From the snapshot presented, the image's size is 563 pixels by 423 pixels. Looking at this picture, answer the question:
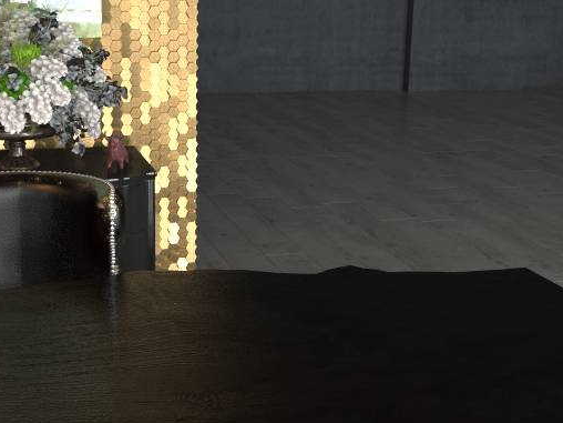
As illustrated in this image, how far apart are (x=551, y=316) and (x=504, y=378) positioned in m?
0.35

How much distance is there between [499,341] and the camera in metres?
1.86

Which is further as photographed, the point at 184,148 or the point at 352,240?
the point at 352,240

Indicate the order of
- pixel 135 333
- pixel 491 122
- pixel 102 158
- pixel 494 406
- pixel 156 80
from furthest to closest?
pixel 491 122
pixel 156 80
pixel 102 158
pixel 135 333
pixel 494 406

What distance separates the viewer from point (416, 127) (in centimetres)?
974

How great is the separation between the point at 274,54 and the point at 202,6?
3.47 feet

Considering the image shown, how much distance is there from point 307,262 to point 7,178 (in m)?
3.16

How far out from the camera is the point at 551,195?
7048 millimetres

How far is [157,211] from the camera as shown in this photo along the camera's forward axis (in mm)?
4782

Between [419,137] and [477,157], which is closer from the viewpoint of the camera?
[477,157]

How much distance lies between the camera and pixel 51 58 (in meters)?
3.79

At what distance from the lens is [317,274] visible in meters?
2.21

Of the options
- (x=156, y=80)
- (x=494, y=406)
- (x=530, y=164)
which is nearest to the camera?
(x=494, y=406)

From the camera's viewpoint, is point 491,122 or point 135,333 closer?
point 135,333

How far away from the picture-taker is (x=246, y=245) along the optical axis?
18.5 feet

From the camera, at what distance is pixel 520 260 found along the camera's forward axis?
552 cm

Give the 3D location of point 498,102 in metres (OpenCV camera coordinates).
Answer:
(2.52, -1.27, 11.55)

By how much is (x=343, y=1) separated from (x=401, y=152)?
401 centimetres

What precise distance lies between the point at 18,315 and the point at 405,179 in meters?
5.74

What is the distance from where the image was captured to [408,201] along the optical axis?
266 inches

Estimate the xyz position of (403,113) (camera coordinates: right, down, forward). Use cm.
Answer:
(131, -104, 1056)

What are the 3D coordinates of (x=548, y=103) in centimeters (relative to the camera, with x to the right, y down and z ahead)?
(310, -125, 1156)

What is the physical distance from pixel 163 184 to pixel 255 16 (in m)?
7.21
